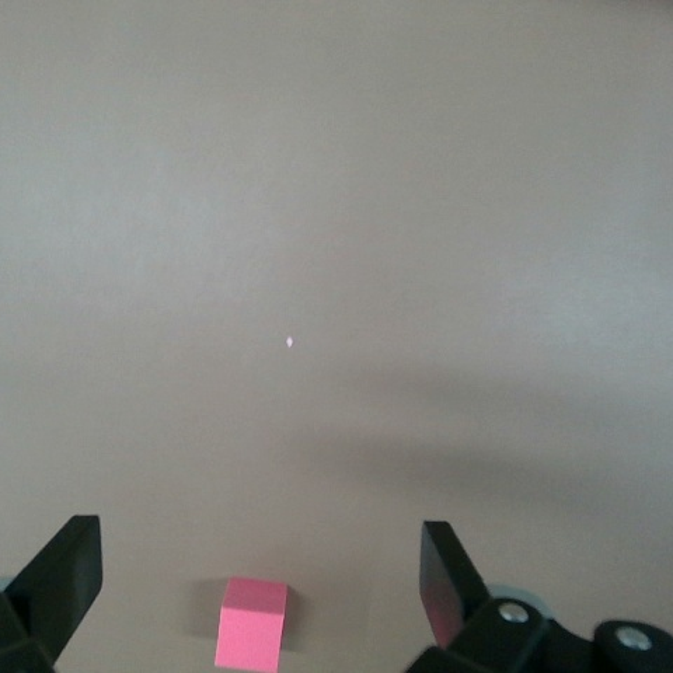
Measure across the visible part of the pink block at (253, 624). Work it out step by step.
Physical size ≈ 5.8 cm
Endpoints: (221, 621), (282, 628)
Size in the image = √((282 - 221)² + (628 - 621)²) = 61 px
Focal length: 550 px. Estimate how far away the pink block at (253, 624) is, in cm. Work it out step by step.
Depth = focal length × physical size / size in the image = 550 × 5.8 / 61 = 52.3 cm
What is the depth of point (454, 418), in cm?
55.0
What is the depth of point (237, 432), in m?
0.553
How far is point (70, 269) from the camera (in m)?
0.541
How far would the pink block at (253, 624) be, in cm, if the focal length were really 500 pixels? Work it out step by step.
Depth = focal length × physical size / size in the image = 500 × 5.8 / 61 = 47.5 cm
